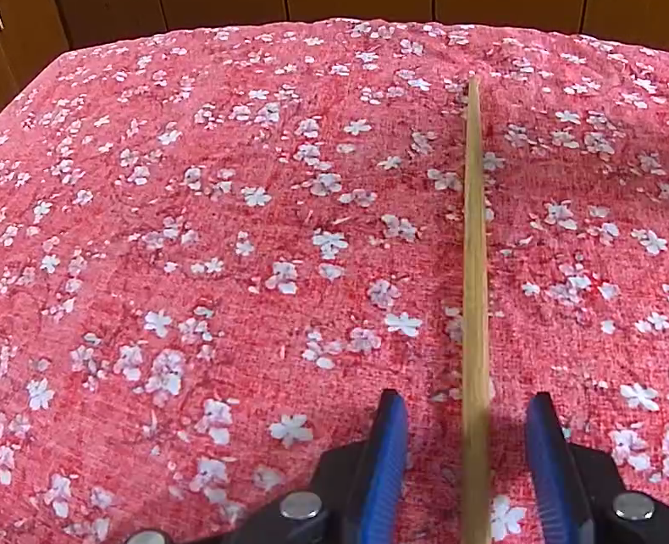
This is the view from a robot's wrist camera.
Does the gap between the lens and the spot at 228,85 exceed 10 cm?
Yes
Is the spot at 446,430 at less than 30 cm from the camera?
Yes
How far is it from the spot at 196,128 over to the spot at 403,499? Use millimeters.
About 187 mm
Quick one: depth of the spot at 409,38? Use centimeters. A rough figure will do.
About 26 cm
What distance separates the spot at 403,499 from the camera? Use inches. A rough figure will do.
About 5 in
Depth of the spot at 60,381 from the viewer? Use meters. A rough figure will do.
About 0.15 m
